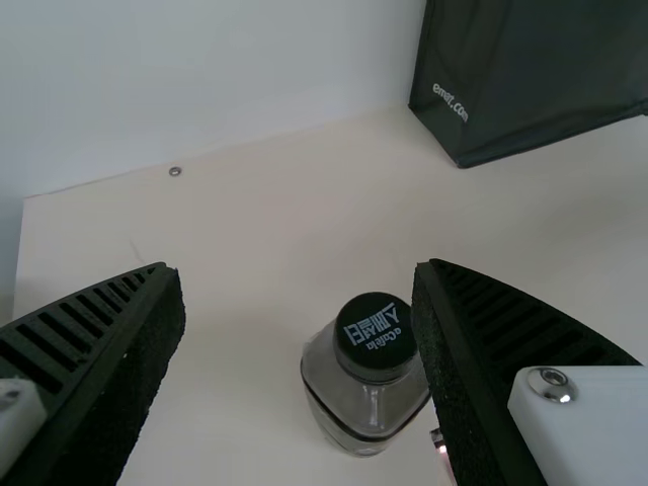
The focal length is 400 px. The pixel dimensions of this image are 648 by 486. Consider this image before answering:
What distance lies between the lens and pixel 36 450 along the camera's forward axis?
0.202 feet

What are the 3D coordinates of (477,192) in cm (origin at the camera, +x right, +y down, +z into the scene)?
(17.2, -5.0, 44.2)

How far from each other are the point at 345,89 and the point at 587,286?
13.38 inches

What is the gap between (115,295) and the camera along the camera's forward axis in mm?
101

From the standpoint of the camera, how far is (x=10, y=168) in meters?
0.42

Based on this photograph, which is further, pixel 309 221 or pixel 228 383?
pixel 309 221

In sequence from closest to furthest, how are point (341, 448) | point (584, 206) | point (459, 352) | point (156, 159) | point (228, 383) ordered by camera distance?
point (459, 352) → point (341, 448) → point (228, 383) → point (584, 206) → point (156, 159)

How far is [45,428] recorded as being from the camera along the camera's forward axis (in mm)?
65

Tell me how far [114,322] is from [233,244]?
321 mm

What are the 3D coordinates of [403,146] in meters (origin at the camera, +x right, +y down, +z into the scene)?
(0.098, -0.112, 0.489)

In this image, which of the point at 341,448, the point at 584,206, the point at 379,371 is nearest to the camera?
the point at 379,371

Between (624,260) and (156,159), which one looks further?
(156,159)

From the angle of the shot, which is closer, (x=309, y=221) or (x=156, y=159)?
(x=309, y=221)

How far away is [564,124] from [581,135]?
0.141ft

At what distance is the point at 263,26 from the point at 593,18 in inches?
12.14

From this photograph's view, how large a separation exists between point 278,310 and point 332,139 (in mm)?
238

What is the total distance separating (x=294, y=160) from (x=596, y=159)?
36.4 centimetres

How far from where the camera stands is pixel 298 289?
377 mm

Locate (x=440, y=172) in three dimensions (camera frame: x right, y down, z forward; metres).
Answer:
(0.137, -0.075, 0.462)

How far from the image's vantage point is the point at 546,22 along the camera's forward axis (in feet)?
1.13

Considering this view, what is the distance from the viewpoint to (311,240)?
0.41 meters

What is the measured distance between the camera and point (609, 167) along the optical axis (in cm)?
46.1

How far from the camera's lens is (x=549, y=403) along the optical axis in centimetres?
6.3
